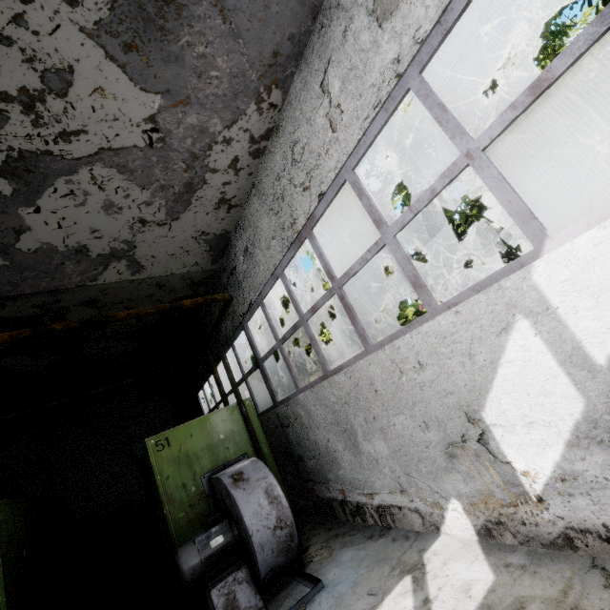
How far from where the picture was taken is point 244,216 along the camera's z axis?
709 centimetres

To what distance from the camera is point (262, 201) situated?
249 inches

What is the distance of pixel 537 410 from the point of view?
9.83 feet

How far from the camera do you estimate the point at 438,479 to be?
4.11 metres

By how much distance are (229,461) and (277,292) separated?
9.14 meters

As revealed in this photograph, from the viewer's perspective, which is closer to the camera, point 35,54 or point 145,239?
point 35,54

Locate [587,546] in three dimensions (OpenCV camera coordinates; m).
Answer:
(2.67, 2.28, 2.88)

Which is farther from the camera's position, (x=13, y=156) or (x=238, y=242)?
(x=238, y=242)

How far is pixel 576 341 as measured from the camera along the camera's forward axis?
2648 millimetres

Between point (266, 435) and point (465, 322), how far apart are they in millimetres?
6871

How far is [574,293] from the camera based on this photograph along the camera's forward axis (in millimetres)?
2596

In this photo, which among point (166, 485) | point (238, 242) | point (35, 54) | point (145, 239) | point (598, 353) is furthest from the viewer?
point (238, 242)

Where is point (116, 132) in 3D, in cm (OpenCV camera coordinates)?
(-273, -251, 443)

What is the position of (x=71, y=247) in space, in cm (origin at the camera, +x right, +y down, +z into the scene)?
(-455, -113, 596)

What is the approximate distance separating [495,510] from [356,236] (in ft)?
20.5

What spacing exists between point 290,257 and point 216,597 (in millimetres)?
5243

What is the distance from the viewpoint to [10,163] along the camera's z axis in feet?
13.8

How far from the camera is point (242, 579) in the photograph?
4230 millimetres

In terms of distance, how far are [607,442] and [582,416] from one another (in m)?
0.24

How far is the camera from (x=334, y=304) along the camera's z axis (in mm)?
11914

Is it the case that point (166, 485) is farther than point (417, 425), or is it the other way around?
point (166, 485)

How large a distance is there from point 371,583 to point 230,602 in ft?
6.15

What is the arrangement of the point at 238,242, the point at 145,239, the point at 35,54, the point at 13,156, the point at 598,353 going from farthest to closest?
the point at 238,242
the point at 145,239
the point at 13,156
the point at 35,54
the point at 598,353
